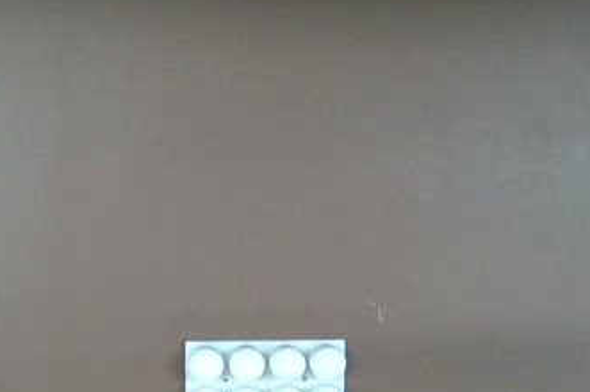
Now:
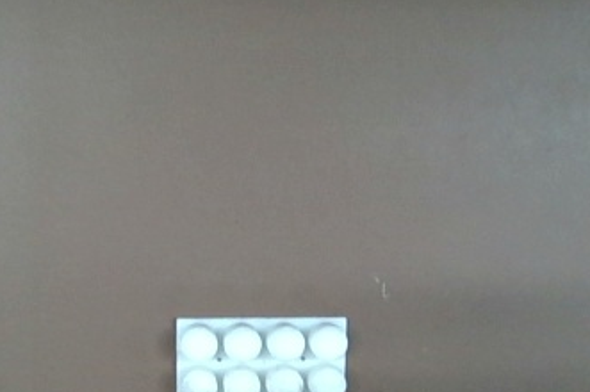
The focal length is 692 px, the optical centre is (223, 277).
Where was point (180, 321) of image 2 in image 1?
[189, 344]
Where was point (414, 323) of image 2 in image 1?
[409, 345]
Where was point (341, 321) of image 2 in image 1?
[339, 343]
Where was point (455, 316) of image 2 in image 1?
[447, 338]
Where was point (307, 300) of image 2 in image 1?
[307, 323]
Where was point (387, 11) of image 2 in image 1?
[377, 57]
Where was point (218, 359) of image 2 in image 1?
[224, 379]
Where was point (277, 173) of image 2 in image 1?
[277, 205]
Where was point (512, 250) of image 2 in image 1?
[500, 275]
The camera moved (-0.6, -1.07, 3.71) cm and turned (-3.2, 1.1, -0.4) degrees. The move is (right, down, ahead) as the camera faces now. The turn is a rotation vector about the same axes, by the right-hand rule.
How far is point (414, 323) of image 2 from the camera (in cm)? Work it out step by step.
Match in image 1: (409, 345)
Lens distortion: small
Without the rotation = (409, 345) rotated by (3.2, -1.1, 0.4) degrees = (394, 307)
Shift in x = 394 − 414 = -20 px
Pixels from centre = 394 − 223 = 171 px
Depth = (focal length × move right − pixels from centre × move ahead) ÷ shift = (692 × (-0.6) − 171 × 3.71) ÷ (-20) = (-415.2 − 634.41) ÷ (-20) = -1049.61 ÷ (-20) = 52.5 cm
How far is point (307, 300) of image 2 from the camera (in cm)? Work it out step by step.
Match in image 1: (307, 323)
Lens distortion: small
Without the rotation = (307, 323) rotated by (3.2, -1.1, 0.4) degrees = (293, 285)
Shift in y = 285 − 300 = -15 px
Pixels from centre = 285 − 277 = 8 px
Depth = (focal length × move down − pixels from centre × move ahead) ÷ shift = (692 × (-1.07) − 8 × 3.71) ÷ (-15) = (-740.44 − 29.68) ÷ (-15) = -770.12 ÷ (-15) = 51.3 cm
